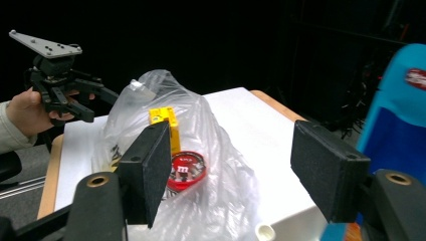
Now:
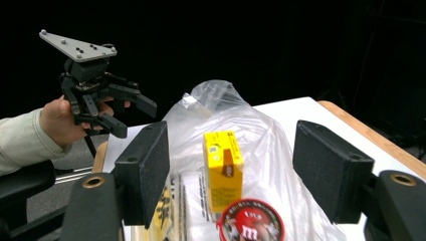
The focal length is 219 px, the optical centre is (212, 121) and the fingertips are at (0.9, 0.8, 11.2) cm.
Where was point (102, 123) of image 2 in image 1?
[72, 109]
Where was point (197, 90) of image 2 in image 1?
[142, 78]
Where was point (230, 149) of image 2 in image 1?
[168, 117]
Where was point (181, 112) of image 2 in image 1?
[130, 95]
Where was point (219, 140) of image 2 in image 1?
[160, 112]
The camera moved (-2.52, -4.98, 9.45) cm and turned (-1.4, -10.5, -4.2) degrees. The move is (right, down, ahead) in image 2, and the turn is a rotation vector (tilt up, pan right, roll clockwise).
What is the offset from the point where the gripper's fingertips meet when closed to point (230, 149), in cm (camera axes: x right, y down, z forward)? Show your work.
Same point in image 1: (168, 117)
Lens distortion: small
Corrected for the turn = (168, 117) rotated by (1.4, 10.5, 4.2) degrees = (209, 110)
Parallax in y = 110 - 149 = -39 px
Pixels from centre = 110 - 121 = -11 px
Depth = (focal length * move down - pixels from centre * move ahead) / parallax = (219 * (-4.98) - (-11) * 9.45) / (-39) = (-1090.62 - (-103.95)) / (-39) = -986.67 / (-39) = 25.3 cm
Right of the camera = (x - centre x) * depth / focal length = (230 - 212) * 25.3 / 219 = 2.1 cm
Down from the camera = (y - centre y) * depth / focal length = (149 - 121) * 25.3 / 219 = 3.2 cm
From the fingertips = (right, down, depth) - fingertips = (2.1, 3.2, 25.3) - (0.9, 0.8, 11.2) = (1.2, 2.4, 14.1) cm
Between the fingers? no
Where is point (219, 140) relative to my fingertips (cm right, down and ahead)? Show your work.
Same point in image 1: (160, 112)
Lens distortion: small
Corrected for the turn = (160, 112) rotated by (1.4, 10.5, 4.2) degrees = (202, 105)
Parallax in y = 105 - 140 = -35 px
Pixels from centre = 105 - 121 = -16 px
Depth = (focal length * move down - pixels from centre * move ahead) / parallax = (219 * (-4.98) - (-16) * 9.45) / (-35) = (-1090.62 - (-151.2)) / (-35) = -939.42 / (-35) = 26.8 cm
Right of the camera = (x - centre x) * depth / focal length = (219 - 212) * 26.8 / 219 = 0.9 cm
Down from the camera = (y - centre y) * depth / focal length = (140 - 121) * 26.8 / 219 = 2.3 cm
From the fingertips = (right, down, depth) - fingertips = (0.9, 2.3, 26.8) - (0.9, 0.8, 11.2) = (0.0, 1.5, 15.6) cm
Between the fingers? no
